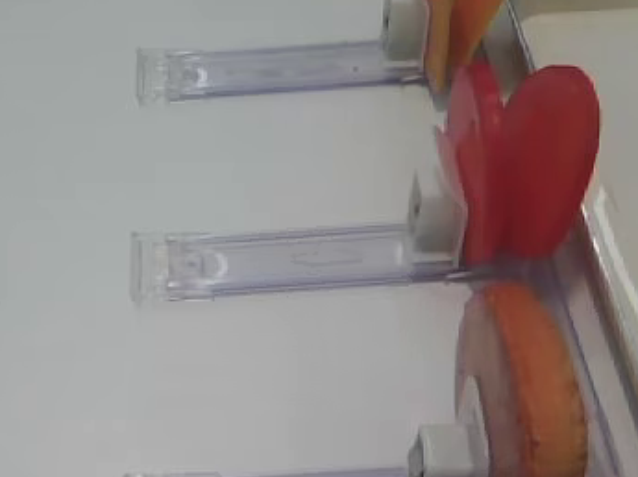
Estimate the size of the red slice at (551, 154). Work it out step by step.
Real size ≈ 7.4 cm
Endpoints: (551, 67), (551, 252)
Apparent size = 252 - 67 = 185 px
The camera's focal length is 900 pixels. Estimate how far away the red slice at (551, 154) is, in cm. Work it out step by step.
Depth = focal length × real size / apparent size = 900 × 7.4 / 185 = 36.0 cm
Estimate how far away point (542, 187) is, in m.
0.348
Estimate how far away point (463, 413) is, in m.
0.316
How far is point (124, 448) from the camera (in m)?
0.359
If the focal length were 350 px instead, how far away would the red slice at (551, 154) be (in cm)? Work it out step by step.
Depth = focal length × real size / apparent size = 350 × 7.4 / 185 = 14.0 cm
